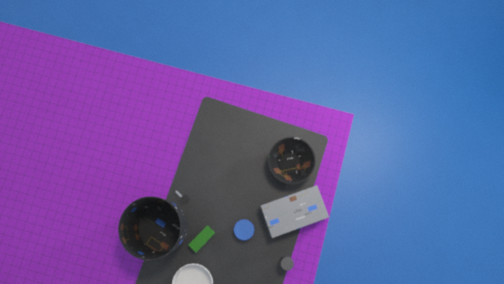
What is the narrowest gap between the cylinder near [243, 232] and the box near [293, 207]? ~30 mm.
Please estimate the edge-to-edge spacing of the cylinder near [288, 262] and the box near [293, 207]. ~49 mm.
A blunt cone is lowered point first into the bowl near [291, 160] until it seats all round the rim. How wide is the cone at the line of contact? ~103 mm.
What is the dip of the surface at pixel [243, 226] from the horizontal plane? ~0 degrees.
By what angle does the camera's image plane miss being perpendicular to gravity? ~9 degrees.
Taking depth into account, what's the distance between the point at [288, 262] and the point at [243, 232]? ~122 mm.
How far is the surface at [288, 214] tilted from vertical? ~90 degrees.
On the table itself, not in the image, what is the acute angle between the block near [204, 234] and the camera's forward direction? ~43 degrees.
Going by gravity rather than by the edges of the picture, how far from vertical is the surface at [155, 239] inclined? ~90 degrees.
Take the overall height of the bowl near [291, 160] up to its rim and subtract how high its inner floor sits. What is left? ~50 mm.
